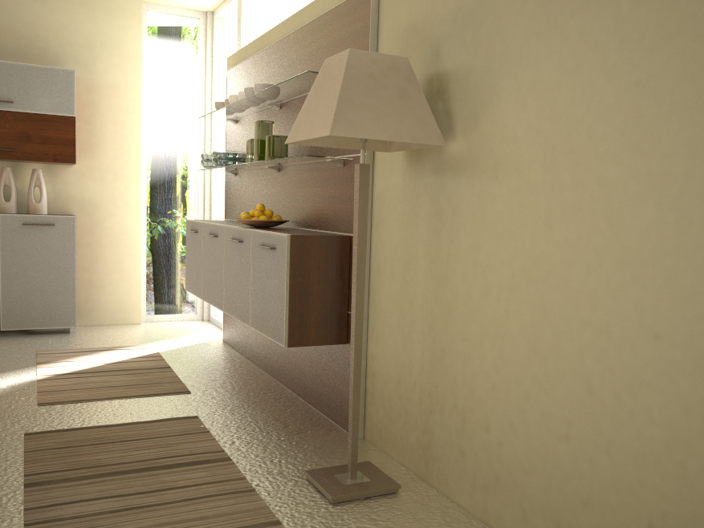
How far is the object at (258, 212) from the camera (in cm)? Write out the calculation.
Edge pixels: (239, 215), (281, 217)
Real size ≈ 25.8 cm
Size in pixels = √((281 - 239)² + (217 - 215)²) = 42 px
Focal length ≈ 710 px
Distance = focal length · real size / size in pixels = 710 · 25.8 / 42 = 436.1 cm
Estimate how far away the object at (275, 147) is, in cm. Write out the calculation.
Edge pixels: (273, 135), (273, 159)
Real size ≈ 14.6 cm
Size in pixels = 159 - 135 = 24 px
Distance = focal length · real size / size in pixels = 710 · 14.6 / 24 = 431.9 cm
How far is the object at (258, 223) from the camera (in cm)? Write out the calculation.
Edge pixels: (235, 219), (288, 221)
Real size ≈ 32.7 cm
Size in pixels = √((288 - 235)² + (221 - 219)²) = 53 px
Distance = focal length · real size / size in pixels = 710 · 32.7 / 53 = 438.1 cm
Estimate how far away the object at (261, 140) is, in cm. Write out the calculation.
Edge pixels: (264, 120), (262, 160)
Real size ≈ 25.0 cm
Size in pixels = √((264 - 262)² + (160 - 120)²) = 40 px
Distance = focal length · real size / size in pixels = 710 · 25.0 / 40 = 443.8 cm
